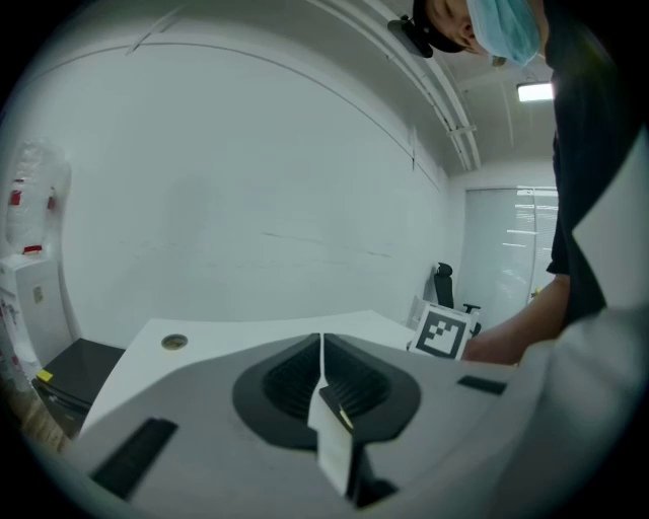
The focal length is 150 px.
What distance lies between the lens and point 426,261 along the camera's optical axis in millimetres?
1738

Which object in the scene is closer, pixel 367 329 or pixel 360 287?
pixel 367 329

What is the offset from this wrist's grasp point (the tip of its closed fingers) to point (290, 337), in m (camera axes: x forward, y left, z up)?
(0.314, 0.110, -0.179)

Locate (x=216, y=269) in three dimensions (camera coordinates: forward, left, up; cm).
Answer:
(59.2, 47.6, -4.2)

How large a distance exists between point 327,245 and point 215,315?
0.688 m

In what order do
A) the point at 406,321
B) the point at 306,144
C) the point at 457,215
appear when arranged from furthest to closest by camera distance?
the point at 457,215, the point at 406,321, the point at 306,144

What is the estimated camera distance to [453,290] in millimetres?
2021

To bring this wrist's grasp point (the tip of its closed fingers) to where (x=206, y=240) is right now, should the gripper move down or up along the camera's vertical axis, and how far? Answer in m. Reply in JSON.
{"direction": "up", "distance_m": 0.134}

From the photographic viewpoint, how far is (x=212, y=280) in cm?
58.5

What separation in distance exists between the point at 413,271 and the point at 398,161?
1144 millimetres

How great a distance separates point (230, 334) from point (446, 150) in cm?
392.3

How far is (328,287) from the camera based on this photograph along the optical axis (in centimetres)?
93.2

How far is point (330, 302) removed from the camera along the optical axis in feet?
3.131

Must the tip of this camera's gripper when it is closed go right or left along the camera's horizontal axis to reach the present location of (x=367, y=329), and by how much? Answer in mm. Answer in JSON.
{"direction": "right", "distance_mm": 157}

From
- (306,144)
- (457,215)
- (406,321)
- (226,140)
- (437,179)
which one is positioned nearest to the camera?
(226,140)

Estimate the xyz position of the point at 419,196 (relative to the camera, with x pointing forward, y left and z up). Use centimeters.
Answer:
(149.4, -106.5, 71.8)

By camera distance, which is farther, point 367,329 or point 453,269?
point 453,269

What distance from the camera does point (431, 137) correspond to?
1754 mm

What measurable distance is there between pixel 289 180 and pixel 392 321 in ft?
2.829

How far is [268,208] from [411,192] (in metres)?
1.430

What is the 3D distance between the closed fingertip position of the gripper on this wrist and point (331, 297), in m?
0.864

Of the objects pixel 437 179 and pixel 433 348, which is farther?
pixel 437 179

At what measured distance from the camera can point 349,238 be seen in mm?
982

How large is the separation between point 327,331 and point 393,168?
1.416 meters

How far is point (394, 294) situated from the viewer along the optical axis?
1.394 m

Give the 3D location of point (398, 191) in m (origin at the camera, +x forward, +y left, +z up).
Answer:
(1.247, -0.666, 0.626)

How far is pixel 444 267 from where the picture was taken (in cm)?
183.2
